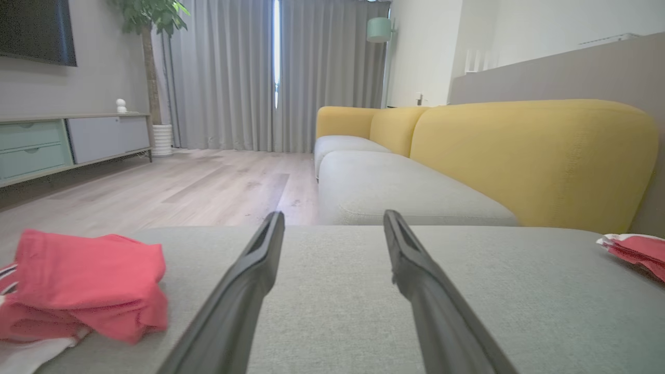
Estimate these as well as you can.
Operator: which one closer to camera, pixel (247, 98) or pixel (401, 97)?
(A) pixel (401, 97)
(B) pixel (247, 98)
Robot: A
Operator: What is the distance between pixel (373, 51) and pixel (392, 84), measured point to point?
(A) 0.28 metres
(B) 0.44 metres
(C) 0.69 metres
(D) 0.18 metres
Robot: C
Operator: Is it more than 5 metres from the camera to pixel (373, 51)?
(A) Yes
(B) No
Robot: B
